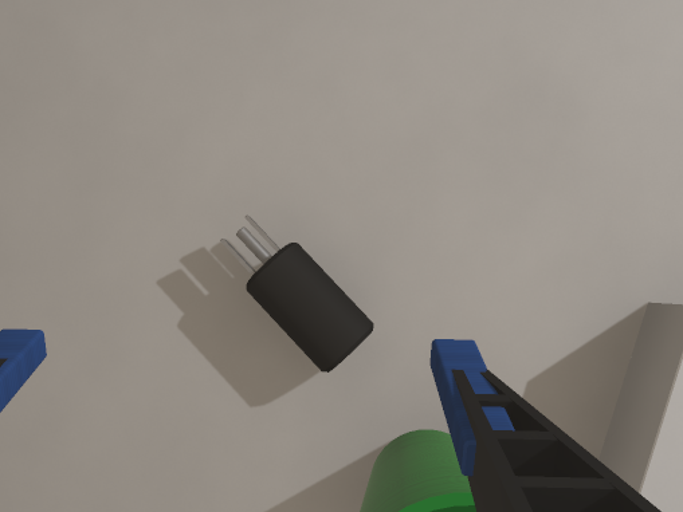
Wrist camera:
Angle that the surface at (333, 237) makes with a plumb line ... 90 deg
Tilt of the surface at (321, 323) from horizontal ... 0 deg
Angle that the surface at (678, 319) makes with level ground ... 90 deg
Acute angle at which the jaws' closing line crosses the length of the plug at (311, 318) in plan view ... 45 deg
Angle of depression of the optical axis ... 87 deg
